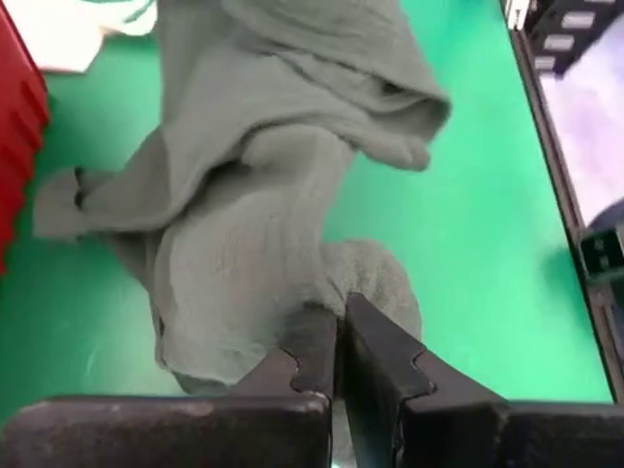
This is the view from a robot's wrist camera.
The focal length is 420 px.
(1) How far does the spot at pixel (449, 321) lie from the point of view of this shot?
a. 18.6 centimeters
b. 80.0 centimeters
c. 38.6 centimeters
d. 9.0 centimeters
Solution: c.
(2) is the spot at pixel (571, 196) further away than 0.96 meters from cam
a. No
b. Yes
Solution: a.
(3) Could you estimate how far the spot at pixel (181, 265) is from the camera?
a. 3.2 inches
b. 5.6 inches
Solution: b.
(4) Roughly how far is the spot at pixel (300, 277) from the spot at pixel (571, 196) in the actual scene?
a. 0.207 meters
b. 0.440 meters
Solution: b.
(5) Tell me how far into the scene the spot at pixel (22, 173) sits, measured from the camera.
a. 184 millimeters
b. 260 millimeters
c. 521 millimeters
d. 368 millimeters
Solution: d.
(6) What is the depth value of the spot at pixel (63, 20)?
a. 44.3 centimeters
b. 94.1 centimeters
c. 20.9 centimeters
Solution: a.
